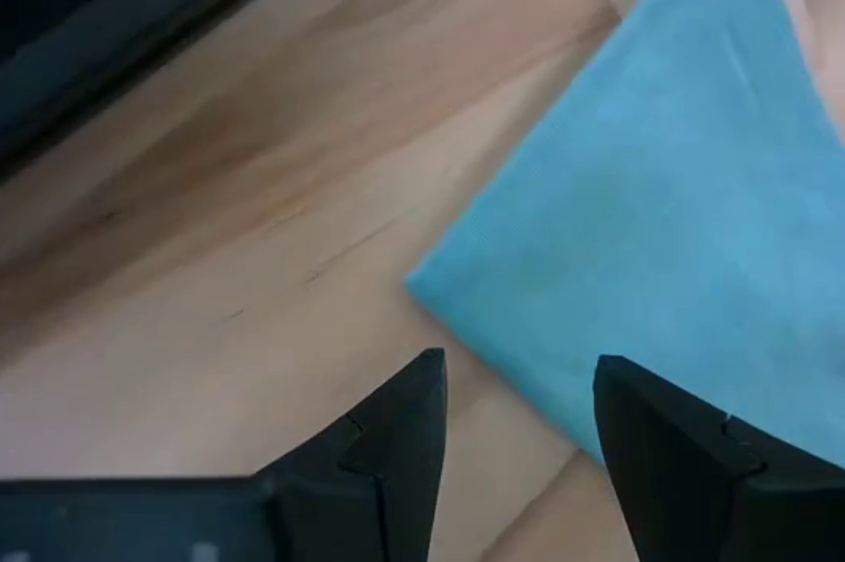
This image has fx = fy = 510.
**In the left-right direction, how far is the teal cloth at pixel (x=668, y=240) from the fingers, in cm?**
right by 4.2 centimetres

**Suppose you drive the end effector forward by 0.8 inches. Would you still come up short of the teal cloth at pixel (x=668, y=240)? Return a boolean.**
true

